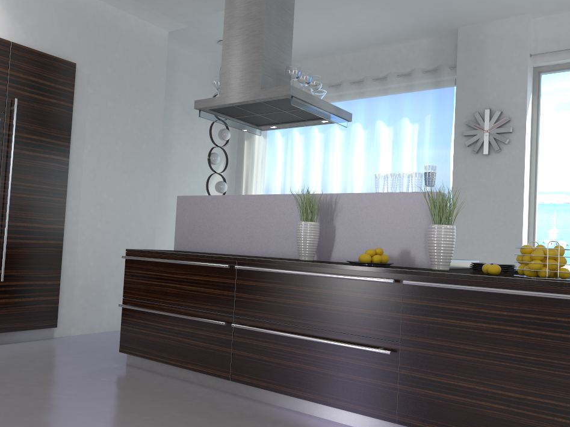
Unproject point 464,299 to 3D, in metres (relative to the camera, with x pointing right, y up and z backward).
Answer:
(0.84, -0.40, -2.48)

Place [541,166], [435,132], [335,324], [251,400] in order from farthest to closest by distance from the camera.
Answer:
[435,132], [541,166], [251,400], [335,324]

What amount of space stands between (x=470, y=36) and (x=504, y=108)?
37.1 inches

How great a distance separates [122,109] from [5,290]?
206 cm

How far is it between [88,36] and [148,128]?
1056 mm

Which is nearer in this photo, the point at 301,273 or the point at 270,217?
the point at 301,273

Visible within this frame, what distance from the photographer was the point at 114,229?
5.30m

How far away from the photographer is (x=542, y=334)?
2.28m

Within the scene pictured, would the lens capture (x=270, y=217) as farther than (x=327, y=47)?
No

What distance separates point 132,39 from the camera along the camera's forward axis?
17.9 ft

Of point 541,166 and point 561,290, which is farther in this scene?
point 541,166

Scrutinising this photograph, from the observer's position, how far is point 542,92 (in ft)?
18.9

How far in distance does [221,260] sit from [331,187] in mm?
3796

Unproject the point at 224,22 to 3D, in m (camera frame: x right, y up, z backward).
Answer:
(-0.48, 1.53, -4.30)

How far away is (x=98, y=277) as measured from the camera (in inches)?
203

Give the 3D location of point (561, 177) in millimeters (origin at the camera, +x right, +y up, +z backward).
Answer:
(2876, 379, -5566)

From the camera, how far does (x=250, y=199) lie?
3909mm

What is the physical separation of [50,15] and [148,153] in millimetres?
1567

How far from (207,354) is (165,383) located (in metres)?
0.36

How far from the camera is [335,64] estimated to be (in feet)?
23.5

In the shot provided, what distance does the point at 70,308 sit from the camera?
491 cm

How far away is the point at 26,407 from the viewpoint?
2.85 meters

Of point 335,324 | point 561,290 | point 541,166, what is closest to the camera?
point 561,290
